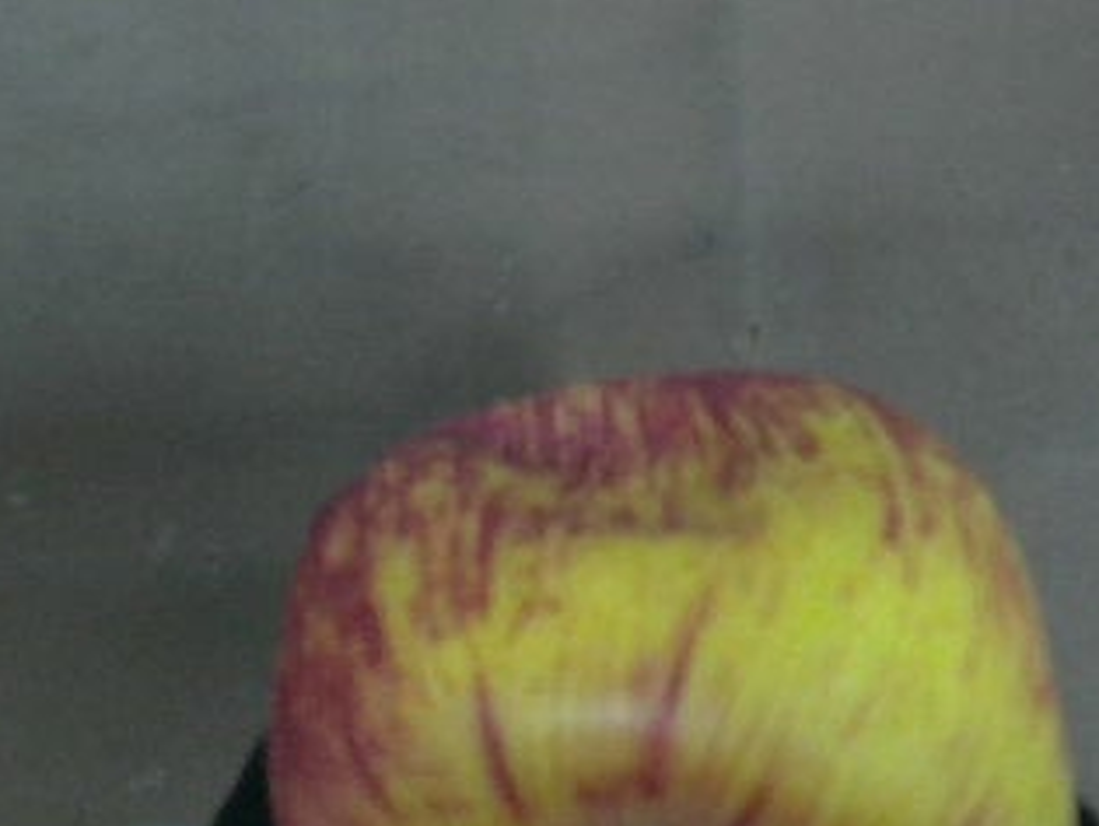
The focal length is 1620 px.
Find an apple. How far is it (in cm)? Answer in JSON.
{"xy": [670, 729], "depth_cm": 10.5}
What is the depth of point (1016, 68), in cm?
16.4
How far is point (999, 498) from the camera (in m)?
0.170
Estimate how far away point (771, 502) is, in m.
0.115
